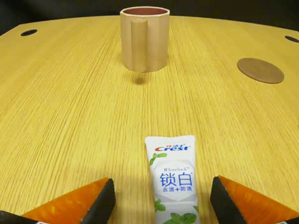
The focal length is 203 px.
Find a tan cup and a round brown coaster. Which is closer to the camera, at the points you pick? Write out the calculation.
Tan cup: pixel (145, 38), depth ≈ 25.5 cm
Round brown coaster: pixel (261, 70), depth ≈ 33.9 cm
Comparison: 25.5 < 33.9
Closer to the camera: tan cup
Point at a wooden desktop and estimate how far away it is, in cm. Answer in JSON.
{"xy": [28, 121], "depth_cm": 21.0}
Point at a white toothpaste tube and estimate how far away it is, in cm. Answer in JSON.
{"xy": [175, 205], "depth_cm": 13.9}
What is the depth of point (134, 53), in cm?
26.9
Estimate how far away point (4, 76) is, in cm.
28.7
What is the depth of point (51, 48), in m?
0.38
